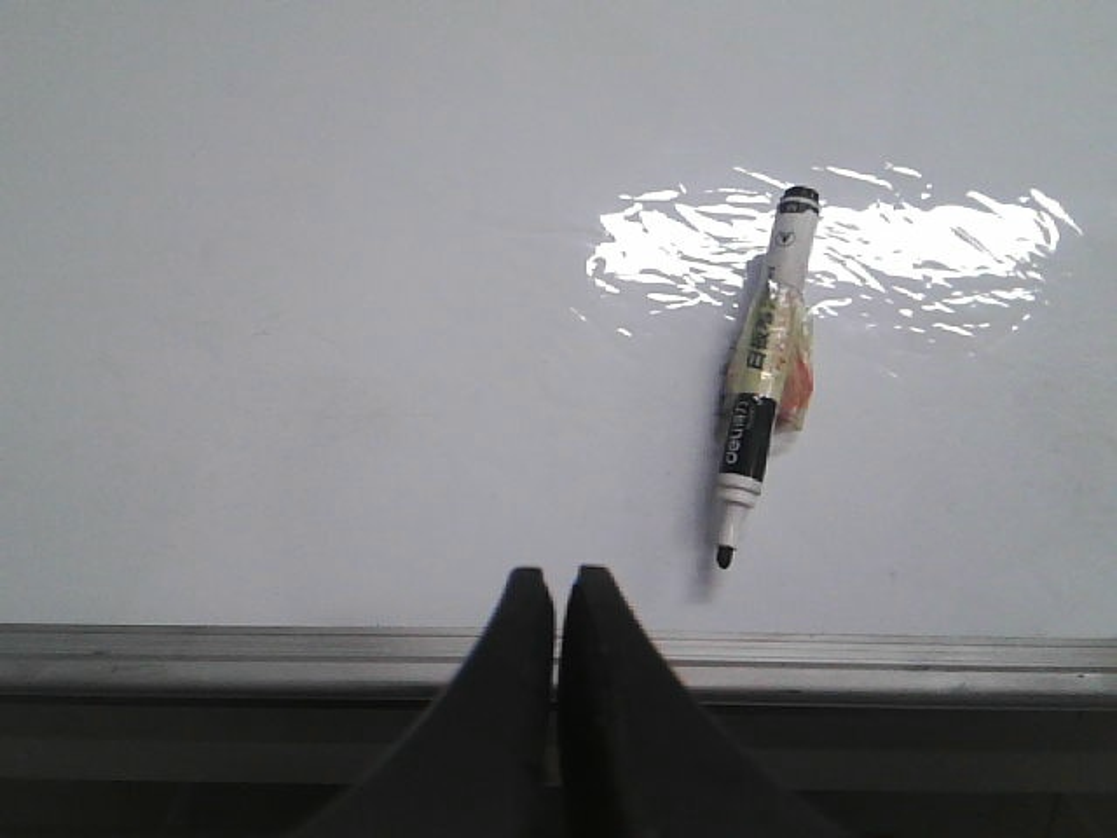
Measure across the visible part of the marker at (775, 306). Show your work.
Real span ~ 12.1 cm
Edge pixels: (721, 518), (807, 187)
Apparent span = sqrt((807 - 721)**2 + (518 - 187)**2) = 342 px
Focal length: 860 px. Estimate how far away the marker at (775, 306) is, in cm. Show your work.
Depth = focal length * real span / apparent span = 860 * 12.1 / 342 = 30.4 cm
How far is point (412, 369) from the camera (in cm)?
30.9
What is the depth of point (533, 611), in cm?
9.8
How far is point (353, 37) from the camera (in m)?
0.355
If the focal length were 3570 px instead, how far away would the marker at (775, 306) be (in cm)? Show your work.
Depth = focal length * real span / apparent span = 3570 * 12.1 / 342 = 126.3 cm
